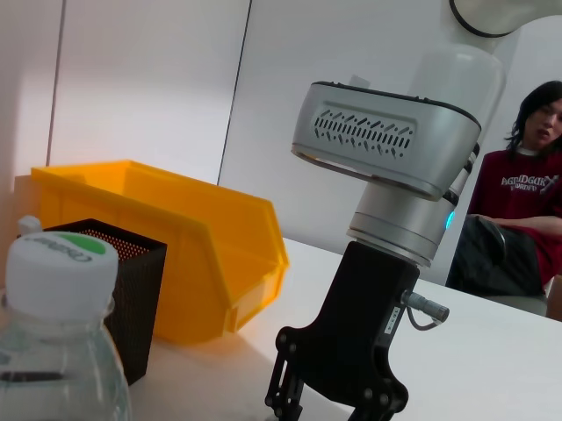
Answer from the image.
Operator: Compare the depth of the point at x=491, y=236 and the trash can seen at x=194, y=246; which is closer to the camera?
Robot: The trash can seen at x=194, y=246 is closest.
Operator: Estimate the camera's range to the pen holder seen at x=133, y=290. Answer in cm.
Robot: Close to 36.9 cm.
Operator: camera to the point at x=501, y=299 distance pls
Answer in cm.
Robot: It's 193.7 cm away.
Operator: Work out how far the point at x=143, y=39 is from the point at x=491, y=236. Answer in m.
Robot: I get 1.500 m.
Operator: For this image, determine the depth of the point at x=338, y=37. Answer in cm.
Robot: Roughly 81.2 cm from the viewpoint.
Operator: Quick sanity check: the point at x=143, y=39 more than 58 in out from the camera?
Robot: no
